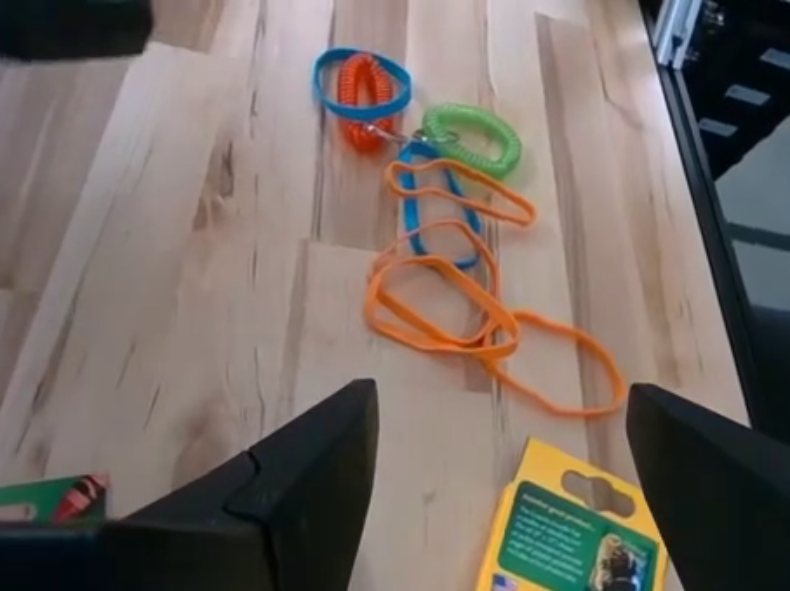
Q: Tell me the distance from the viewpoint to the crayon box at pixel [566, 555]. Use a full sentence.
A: Measured from the camera, the crayon box is 21.0 centimeters away.
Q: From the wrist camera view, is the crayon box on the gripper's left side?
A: no
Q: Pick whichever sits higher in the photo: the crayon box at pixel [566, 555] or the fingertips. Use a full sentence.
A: In the photo, the fingertips appear higher than the crayon box at pixel [566, 555].
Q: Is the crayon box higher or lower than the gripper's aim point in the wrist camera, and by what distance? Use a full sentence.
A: Measured in the wrist cam image, the crayon box's vertical distance from the end effector's aim line is 10.0 centimeters down.
